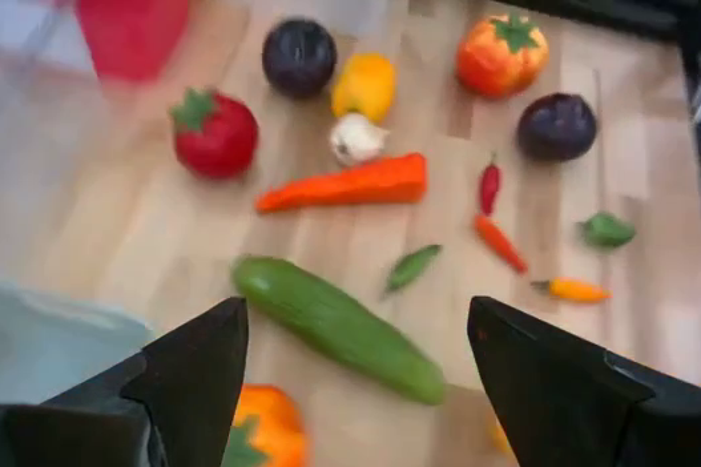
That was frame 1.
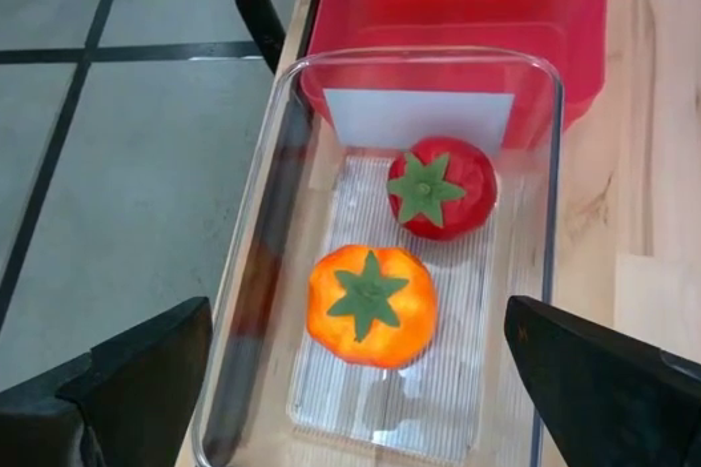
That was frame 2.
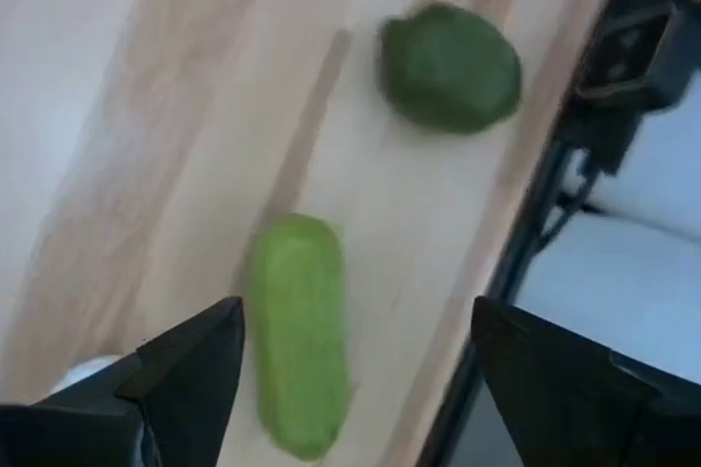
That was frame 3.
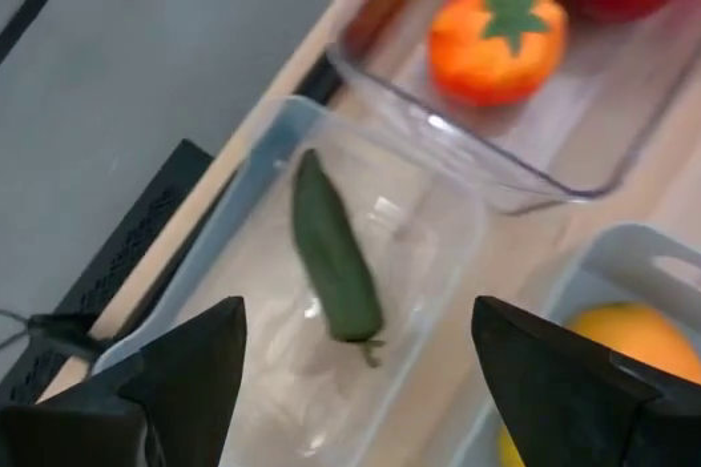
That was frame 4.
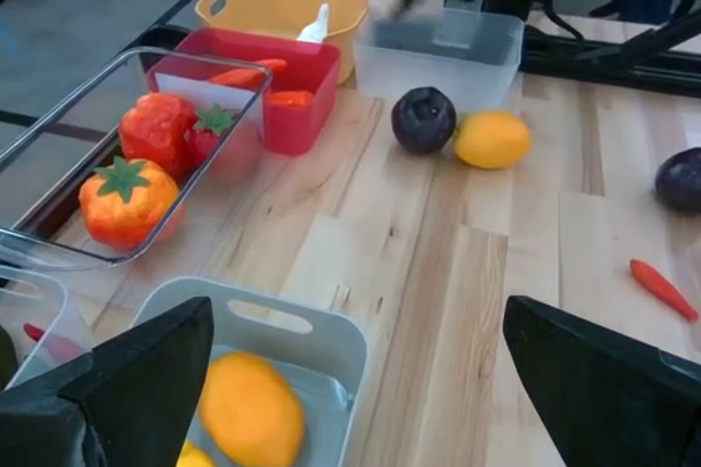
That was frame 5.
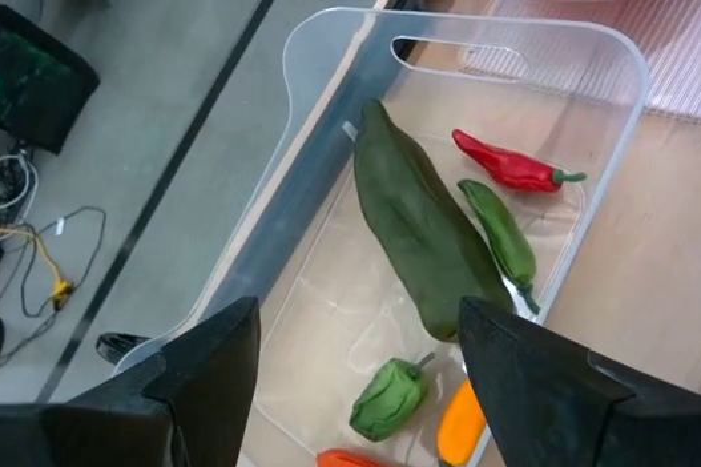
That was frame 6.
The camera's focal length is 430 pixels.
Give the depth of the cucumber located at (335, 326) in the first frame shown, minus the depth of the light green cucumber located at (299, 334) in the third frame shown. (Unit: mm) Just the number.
95
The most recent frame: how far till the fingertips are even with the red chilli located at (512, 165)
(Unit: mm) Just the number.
102
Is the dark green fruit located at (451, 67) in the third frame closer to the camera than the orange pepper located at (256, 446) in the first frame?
Yes
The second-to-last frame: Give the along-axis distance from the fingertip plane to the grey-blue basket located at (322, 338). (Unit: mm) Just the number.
143
